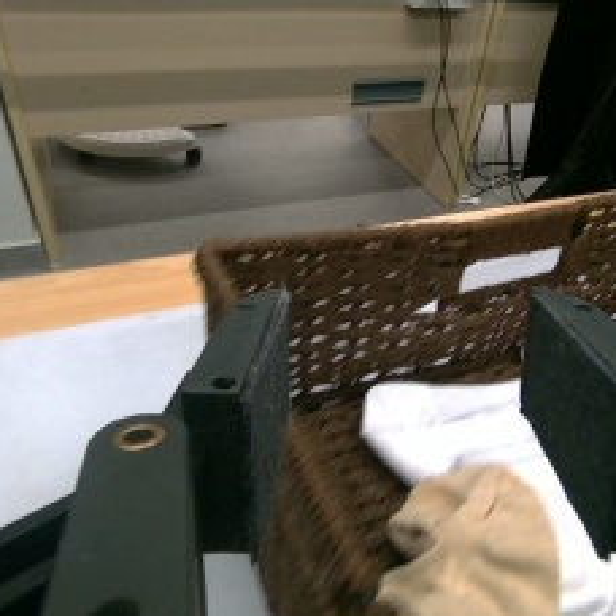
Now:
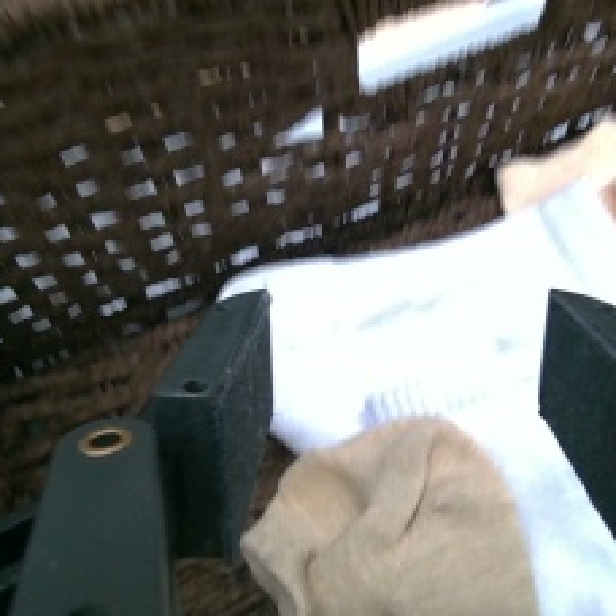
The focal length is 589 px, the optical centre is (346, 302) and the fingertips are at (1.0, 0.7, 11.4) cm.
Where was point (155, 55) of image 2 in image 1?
[374, 262]
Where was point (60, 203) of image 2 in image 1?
[303, 326]
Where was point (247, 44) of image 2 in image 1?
[413, 263]
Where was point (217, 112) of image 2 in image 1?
[390, 292]
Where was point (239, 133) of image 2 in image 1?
[397, 305]
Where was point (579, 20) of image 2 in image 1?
[576, 271]
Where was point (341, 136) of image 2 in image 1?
[446, 314]
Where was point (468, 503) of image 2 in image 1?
[520, 504]
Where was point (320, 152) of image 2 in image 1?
[433, 321]
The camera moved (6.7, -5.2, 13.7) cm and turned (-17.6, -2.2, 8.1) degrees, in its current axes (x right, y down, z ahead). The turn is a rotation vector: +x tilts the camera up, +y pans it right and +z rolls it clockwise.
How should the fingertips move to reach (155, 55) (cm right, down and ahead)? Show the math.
Match in image 1: (374, 262)
Lens distortion: small
Corrected for the turn = (374, 262) rotated by (17.6, 2.2, -8.1) degrees = (380, 65)
Shift in x = 380 - 155 = 225 px
Pixels from centre = 380 - 346 = 34 px
Depth = (focal length * move right - pixels from centre * move ahead) / shift = (589 * 6.7 - 34 * 13.7) / 225 = (3946.3 - 465.8) / 225 = 3480.5 / 225 = 15.5 cm
Right of the camera = (x - centre x) * depth / focal length = (155 - 346) * 15.5 / 589 = -5.0 cm
Down from the camera = (y - centre y) * depth / focal length = (55 - 302) * 15.5 / 589 = -6.5 cm
From the fingertips = (right, down, depth) - fingertips = (-5.0, -6.5, 15.5) - (1.0, 0.7, 11.4) = (-6.0, -7.2, 4.1) cm
Between the fingers? no
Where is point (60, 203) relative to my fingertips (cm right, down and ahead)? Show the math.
Match in image 1: (303, 326)
Lens distortion: small
Corrected for the turn = (303, 326) rotated by (17.6, 2.2, -8.1) degrees = (315, 146)
Shift in x = 315 - 60 = 255 px
Pixels from centre = 315 - 346 = -31 px
Depth = (focal length * move right - pixels from centre * move ahead) / shift = (589 * 6.7 - (-31) * 13.7) / 255 = (3946.3 - (-424.7)) / 255 = 4371 / 255 = 17.1 cm
Right of the camera = (x - centre x) * depth / focal length = (60 - 346) * 17.1 / 589 = -8.3 cm
Down from the camera = (y - centre y) * depth / focal length = (203 - 302) * 17.1 / 589 = -2.9 cm
From the fingertips = (right, down, depth) - fingertips = (-8.3, -2.9, 17.1) - (1.0, 0.7, 11.4) = (-9.3, -3.6, 5.7) cm
Between the fingers? no
